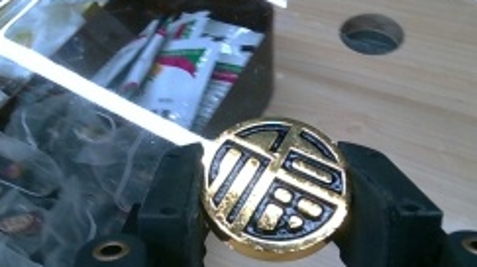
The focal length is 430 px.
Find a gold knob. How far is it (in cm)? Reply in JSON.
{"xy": [275, 183], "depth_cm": 9.0}
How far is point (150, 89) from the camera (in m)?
0.270
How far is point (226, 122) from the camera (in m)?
0.240
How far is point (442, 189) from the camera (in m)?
0.254
